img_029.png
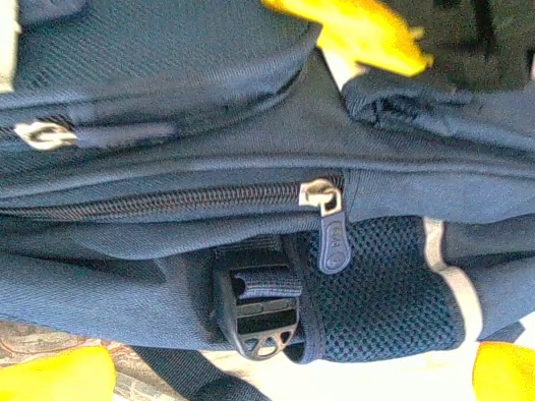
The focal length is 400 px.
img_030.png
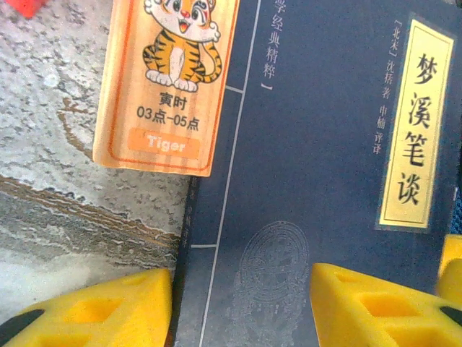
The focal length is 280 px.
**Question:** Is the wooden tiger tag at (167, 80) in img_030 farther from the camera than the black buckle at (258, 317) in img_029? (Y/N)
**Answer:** N

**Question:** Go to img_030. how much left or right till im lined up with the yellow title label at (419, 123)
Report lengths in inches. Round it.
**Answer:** 3 in right

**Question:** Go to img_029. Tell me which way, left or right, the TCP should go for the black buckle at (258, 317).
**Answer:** left

